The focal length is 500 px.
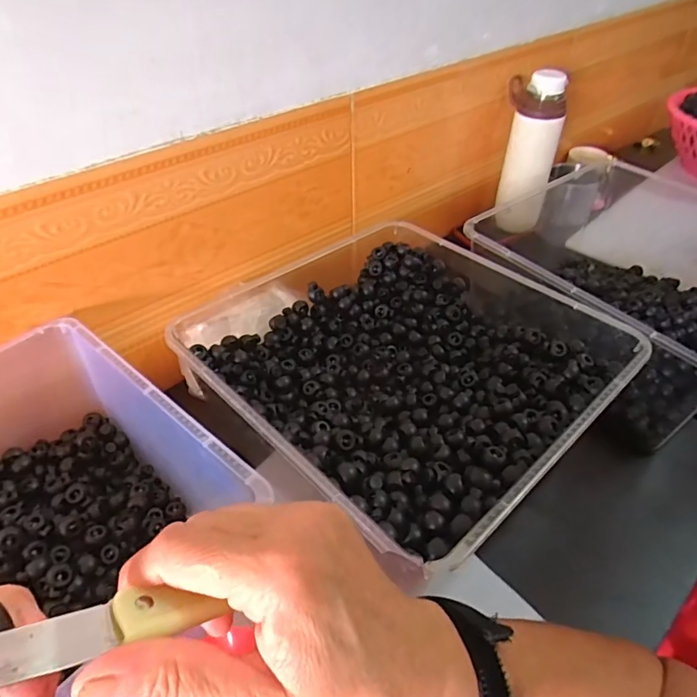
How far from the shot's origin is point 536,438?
0.362 meters

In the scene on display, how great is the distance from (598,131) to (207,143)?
84.2cm

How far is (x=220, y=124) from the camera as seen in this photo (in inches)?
18.17

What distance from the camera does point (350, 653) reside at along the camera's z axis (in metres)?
0.175

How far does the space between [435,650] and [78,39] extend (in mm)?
455

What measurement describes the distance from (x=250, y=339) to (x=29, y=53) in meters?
0.271

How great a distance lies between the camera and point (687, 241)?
2.244 ft

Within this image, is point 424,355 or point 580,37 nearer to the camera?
point 424,355

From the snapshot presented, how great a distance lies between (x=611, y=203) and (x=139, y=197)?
63.1cm

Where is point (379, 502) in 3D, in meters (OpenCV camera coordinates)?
(0.020, 0.102, 0.328)

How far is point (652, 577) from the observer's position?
412 mm

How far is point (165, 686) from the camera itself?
161mm

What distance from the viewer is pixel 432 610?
8.73 inches

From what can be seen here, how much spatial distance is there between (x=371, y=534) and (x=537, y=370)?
230mm

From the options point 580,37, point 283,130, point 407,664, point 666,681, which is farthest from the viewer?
point 580,37

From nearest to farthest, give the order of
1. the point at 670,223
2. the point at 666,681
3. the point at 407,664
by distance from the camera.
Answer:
the point at 407,664 → the point at 666,681 → the point at 670,223

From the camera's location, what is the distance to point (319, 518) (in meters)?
0.200

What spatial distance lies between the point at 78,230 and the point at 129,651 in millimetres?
369

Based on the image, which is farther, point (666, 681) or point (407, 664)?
point (666, 681)

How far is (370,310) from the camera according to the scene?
531mm

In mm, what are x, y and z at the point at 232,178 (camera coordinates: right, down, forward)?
(-116, -170, 496)

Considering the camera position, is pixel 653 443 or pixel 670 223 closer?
pixel 653 443

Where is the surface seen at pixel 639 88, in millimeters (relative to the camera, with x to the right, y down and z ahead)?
(581, -519, 989)
